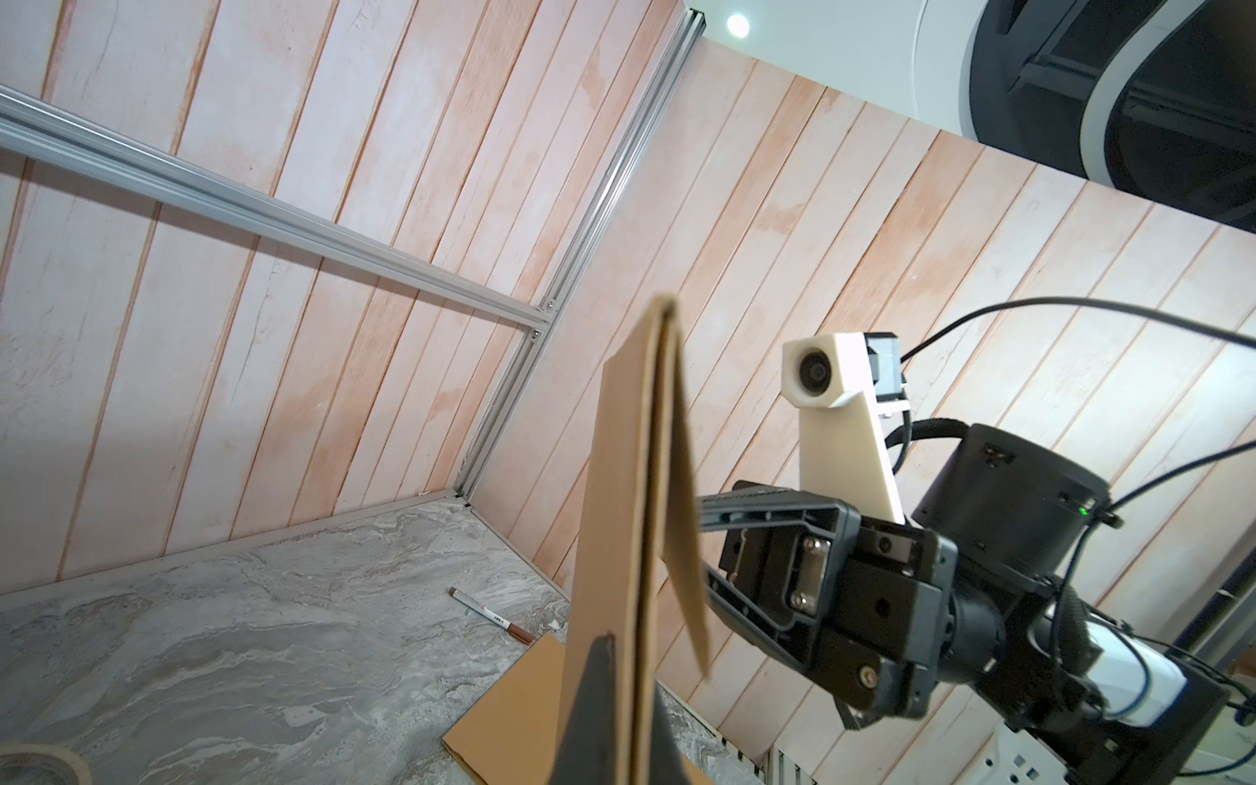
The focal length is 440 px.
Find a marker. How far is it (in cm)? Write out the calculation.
Location: (468, 600)
Edges: (449, 589), (533, 642)
Span in the image = sqrt((533 - 449)^2 + (642 - 589)^2) = 99 px
Real span ≈ 14.1 cm
Depth = focal length * real span / span in the image = 440 * 14.1 / 99 = 62.7 cm
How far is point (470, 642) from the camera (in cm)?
58.4
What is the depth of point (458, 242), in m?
0.635
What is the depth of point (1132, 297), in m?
0.593
